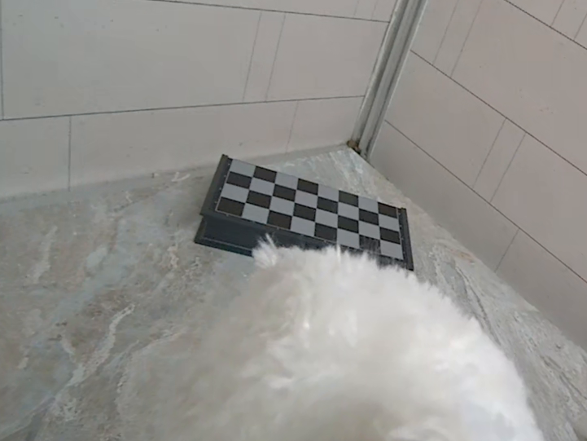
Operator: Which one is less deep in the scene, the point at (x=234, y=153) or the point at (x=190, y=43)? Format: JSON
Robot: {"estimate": "point at (x=190, y=43)"}
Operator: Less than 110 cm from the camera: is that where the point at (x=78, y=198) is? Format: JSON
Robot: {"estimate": true}
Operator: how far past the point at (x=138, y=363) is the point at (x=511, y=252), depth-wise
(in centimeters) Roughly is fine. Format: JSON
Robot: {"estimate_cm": 28}
